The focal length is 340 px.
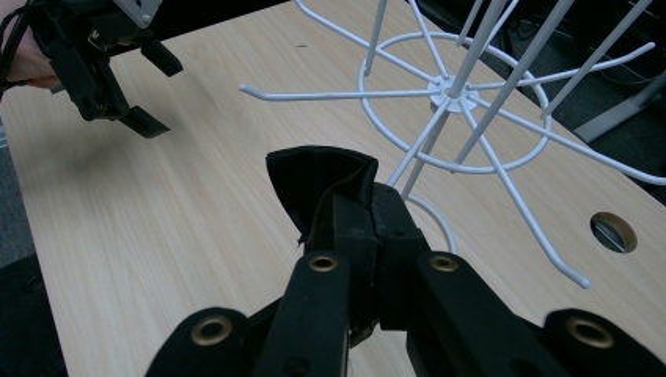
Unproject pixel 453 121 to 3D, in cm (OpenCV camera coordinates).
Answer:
(15.7, -8.6, 44.4)

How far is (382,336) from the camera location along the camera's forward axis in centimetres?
30.5

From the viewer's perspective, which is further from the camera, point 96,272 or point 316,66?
point 316,66

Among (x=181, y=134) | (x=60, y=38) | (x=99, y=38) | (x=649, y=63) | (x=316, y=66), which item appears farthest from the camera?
(x=649, y=63)

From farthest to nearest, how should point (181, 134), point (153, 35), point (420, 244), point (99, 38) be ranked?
point (181, 134)
point (153, 35)
point (99, 38)
point (420, 244)

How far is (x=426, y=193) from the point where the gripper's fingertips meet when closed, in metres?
0.29

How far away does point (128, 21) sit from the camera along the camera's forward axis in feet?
0.93

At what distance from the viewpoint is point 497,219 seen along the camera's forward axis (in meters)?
0.38

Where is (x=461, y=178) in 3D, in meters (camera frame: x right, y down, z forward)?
(0.151, -0.012, 0.401)

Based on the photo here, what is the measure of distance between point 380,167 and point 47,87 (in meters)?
0.34

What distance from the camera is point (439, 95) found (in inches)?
6.98

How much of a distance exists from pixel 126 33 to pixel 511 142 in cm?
43.6

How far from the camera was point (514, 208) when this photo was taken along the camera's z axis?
38.5 cm

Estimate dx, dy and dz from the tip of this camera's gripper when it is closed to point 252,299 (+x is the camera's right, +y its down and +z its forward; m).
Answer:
(-0.083, 0.096, 0.201)

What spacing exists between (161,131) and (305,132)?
161 millimetres

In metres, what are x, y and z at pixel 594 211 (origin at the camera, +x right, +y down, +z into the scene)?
(0.302, 0.027, 0.391)

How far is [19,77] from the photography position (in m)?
0.29

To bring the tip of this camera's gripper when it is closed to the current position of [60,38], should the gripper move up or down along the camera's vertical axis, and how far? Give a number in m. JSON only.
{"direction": "up", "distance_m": 0.122}

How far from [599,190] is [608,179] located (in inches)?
0.97

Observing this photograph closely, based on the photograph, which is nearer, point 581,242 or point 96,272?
point 96,272

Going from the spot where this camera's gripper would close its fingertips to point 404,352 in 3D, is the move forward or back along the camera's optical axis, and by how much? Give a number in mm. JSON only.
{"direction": "forward", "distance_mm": 187}

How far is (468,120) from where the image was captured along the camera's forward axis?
0.553ft

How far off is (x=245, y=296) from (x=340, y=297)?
278mm

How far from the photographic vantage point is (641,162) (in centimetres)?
127.2

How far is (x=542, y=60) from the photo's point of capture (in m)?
1.59

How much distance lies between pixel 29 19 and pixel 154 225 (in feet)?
0.63

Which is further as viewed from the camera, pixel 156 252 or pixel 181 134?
pixel 181 134
